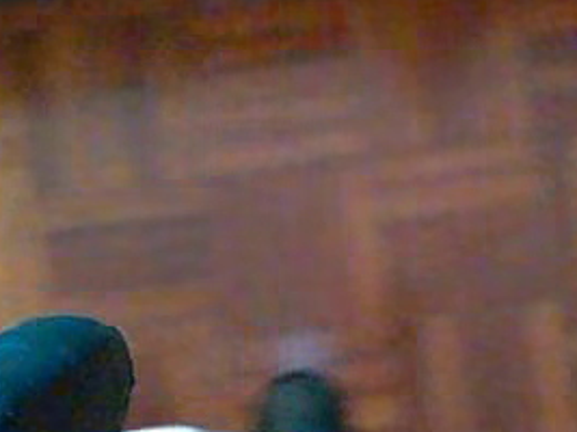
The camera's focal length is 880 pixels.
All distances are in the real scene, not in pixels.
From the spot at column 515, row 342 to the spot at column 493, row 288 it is 4.5 centimeters.
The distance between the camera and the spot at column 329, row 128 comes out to 66.9 centimeters.
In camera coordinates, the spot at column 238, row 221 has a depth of 67.1 centimeters.
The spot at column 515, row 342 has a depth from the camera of 63.7 centimeters.
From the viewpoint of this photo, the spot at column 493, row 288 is 64.0 centimeters away.
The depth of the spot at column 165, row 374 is 67.1 centimeters.
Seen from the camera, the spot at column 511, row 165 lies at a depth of 64.9 centimeters.
